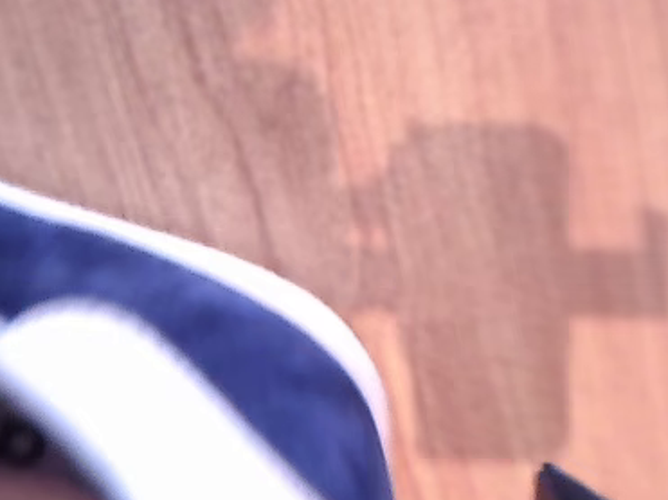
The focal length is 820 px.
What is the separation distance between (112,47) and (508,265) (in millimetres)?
92

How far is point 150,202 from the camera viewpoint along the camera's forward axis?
6.82 inches

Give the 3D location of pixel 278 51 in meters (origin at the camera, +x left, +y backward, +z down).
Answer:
(0.011, -0.168, -0.040)

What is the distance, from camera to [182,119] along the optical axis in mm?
171

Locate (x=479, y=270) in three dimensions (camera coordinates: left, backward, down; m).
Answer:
(-0.030, -0.168, 0.004)

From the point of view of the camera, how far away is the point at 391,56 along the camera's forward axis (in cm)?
16.6

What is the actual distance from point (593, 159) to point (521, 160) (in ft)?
0.05

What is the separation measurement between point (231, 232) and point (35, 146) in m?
0.04

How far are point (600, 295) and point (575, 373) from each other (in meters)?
0.02

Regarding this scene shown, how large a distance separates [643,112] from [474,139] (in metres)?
0.03

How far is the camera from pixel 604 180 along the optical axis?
16.4 cm

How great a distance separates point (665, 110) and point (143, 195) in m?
0.11

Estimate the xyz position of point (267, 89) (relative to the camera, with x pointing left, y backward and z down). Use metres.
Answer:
(0.013, -0.169, -0.032)

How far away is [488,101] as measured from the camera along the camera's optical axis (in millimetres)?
165

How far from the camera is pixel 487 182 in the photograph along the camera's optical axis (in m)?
0.17

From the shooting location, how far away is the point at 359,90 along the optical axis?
0.17m

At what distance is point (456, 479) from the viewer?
0.17 m

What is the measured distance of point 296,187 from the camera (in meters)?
0.17
